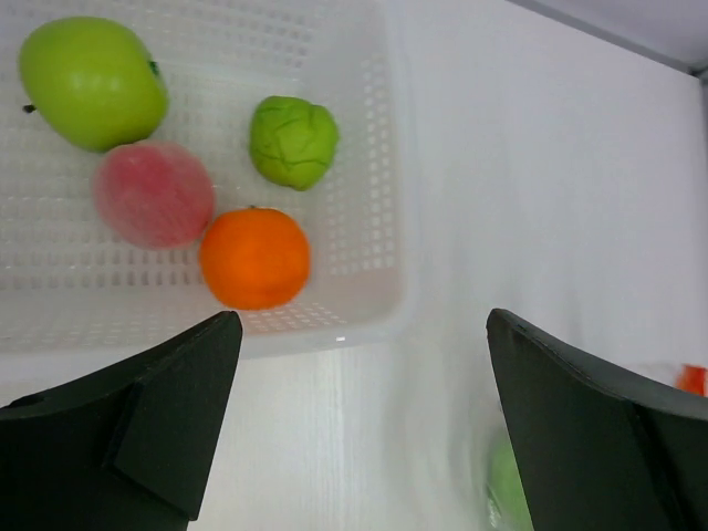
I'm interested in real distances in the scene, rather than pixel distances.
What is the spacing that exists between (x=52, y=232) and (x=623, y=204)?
0.619 metres

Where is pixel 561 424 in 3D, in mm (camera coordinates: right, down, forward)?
(44, 35, 94)

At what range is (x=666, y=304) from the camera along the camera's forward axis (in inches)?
22.57

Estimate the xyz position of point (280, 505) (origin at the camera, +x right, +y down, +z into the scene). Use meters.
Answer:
(-0.063, 0.190, 0.340)

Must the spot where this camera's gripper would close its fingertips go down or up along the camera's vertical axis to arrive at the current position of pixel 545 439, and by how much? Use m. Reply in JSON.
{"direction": "down", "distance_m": 0.022}

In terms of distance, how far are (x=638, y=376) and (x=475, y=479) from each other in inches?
14.99

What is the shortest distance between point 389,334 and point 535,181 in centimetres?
31.5

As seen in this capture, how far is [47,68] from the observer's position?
241mm

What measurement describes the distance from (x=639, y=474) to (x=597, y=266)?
52.1 centimetres

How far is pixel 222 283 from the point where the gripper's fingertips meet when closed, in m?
0.159

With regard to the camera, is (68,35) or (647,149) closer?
(68,35)

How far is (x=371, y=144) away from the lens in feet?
1.063

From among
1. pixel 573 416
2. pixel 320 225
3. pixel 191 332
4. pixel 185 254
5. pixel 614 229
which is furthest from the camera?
pixel 614 229

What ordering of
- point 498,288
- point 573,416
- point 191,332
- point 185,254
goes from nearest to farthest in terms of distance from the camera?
point 573,416 → point 191,332 → point 185,254 → point 498,288

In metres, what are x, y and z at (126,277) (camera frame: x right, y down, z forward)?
(-0.169, 0.008, 0.312)

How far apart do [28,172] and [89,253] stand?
0.067m

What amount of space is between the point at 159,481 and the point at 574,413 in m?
0.090

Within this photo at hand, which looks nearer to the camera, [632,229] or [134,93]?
[134,93]

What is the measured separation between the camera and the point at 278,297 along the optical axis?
28.8 centimetres

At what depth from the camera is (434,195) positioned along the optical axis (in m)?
0.436

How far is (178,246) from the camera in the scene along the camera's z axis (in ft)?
0.924

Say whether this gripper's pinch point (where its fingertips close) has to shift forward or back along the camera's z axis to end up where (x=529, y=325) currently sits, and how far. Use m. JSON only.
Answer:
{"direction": "back", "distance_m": 0.023}

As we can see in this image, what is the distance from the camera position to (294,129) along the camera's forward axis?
30.6 cm

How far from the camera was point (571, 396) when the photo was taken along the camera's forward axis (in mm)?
89

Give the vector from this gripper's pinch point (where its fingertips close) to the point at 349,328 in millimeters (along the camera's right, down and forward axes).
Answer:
(-8, 20, 125)

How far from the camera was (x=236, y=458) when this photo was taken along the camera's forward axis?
0.331 m

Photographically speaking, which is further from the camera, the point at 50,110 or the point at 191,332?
the point at 50,110
